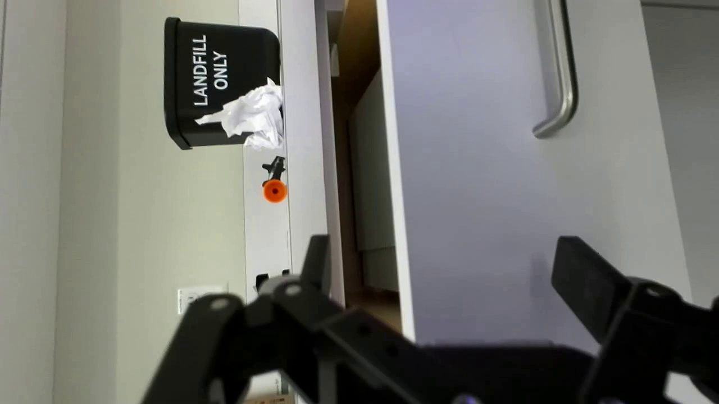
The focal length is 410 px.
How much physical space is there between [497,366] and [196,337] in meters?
0.068

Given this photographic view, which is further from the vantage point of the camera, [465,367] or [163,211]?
[163,211]

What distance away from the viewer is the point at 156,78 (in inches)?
41.18

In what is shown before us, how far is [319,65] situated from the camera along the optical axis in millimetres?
450

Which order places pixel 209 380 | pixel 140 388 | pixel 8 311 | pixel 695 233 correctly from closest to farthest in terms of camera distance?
pixel 209 380
pixel 695 233
pixel 8 311
pixel 140 388

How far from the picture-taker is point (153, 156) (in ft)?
3.338

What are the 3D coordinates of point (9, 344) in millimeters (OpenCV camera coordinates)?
(-650, 261, 759)

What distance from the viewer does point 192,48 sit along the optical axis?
611mm

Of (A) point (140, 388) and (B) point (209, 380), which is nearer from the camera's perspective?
(B) point (209, 380)

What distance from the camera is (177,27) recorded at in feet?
2.017

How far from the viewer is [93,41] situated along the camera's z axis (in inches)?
40.23

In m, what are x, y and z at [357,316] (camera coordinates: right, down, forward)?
(-0.001, 0.027, 0.097)

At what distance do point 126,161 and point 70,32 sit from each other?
13.73 inches

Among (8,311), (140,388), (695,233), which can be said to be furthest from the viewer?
(140,388)

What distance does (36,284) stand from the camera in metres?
0.854

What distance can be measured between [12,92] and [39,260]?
1.120ft

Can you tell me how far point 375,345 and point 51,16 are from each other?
1192 millimetres

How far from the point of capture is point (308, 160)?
0.429 metres

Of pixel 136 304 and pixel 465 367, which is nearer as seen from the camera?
pixel 465 367

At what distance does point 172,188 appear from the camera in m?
1.018

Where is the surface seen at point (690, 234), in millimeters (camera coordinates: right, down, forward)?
(433, 41, 546)

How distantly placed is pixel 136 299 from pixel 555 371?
1.060 meters

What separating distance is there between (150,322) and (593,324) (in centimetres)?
103.2
